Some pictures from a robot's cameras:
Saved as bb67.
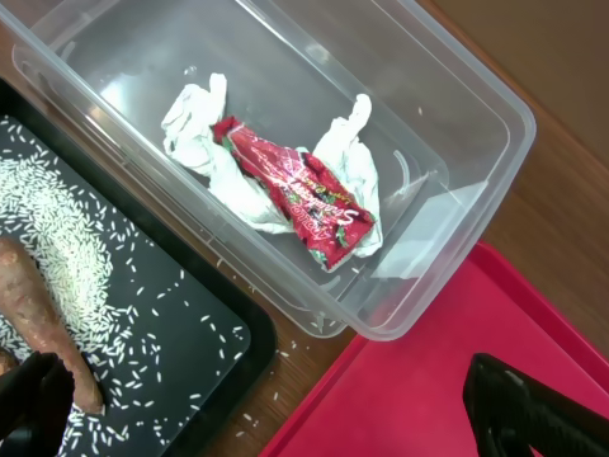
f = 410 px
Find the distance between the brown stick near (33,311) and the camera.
roughly 23.6 cm

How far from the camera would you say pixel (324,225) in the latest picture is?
roughly 29.7 cm

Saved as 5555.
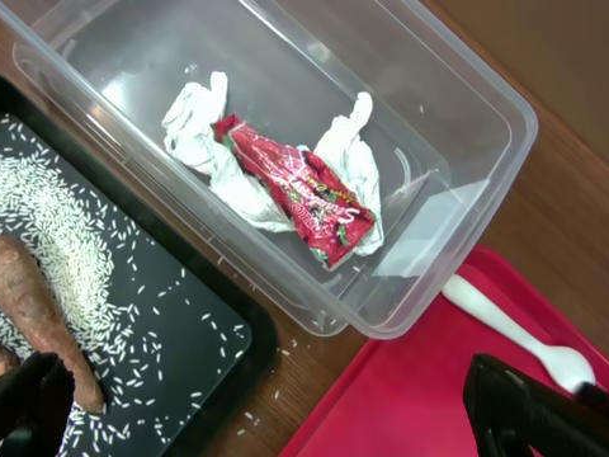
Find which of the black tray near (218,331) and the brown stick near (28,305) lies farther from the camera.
the black tray

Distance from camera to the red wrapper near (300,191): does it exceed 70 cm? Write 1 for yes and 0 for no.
0

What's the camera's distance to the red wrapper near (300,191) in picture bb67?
roughly 30.1 cm

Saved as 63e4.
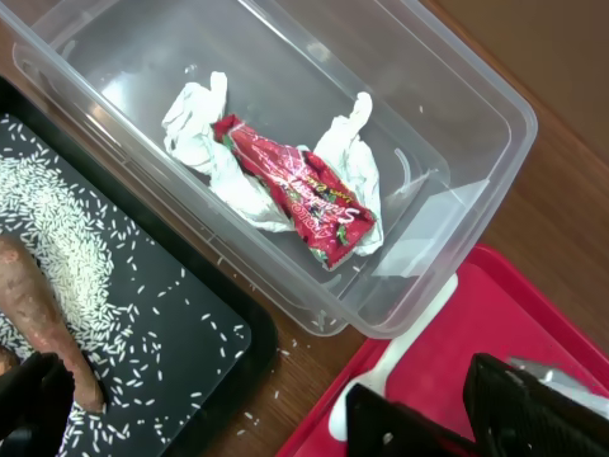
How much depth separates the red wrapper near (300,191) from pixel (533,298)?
roughly 5.8 cm

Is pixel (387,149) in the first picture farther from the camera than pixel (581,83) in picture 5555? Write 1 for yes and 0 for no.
0

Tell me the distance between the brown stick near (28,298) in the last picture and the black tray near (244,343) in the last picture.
roughly 14.3 cm

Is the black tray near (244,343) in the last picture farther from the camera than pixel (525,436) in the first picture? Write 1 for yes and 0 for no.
1

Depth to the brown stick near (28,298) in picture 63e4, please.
roughly 23.5 cm

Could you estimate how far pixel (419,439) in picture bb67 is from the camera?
roughly 31.4 cm

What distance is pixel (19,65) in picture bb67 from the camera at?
roughly 29.3 cm

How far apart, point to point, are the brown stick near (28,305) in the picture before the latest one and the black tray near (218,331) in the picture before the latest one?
roughly 12.3 cm

